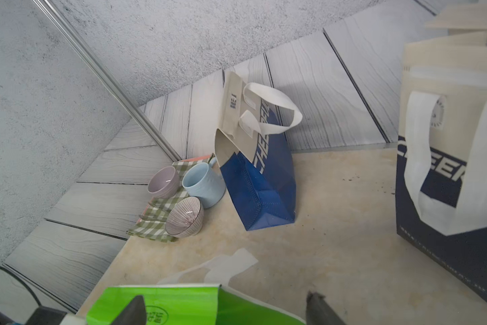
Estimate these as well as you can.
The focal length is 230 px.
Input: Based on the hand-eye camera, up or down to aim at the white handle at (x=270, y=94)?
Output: up
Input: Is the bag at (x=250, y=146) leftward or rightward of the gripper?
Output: right
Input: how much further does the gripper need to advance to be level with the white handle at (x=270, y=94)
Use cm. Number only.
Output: 35.4
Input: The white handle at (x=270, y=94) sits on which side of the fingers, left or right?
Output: right
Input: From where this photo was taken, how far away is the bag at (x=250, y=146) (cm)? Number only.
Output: 37.9
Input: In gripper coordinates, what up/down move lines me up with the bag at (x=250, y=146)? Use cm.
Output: 4.9 down
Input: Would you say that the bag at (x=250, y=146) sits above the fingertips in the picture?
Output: yes
